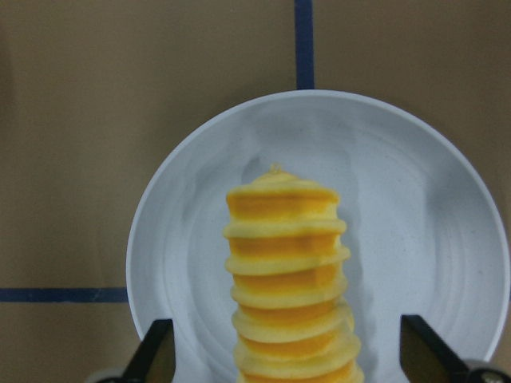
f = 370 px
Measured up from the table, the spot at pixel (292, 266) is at two inches.
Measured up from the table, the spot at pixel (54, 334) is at zero inches.
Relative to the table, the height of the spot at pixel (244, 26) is zero inches.
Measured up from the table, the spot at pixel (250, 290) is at two inches.
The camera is eight inches above the table.
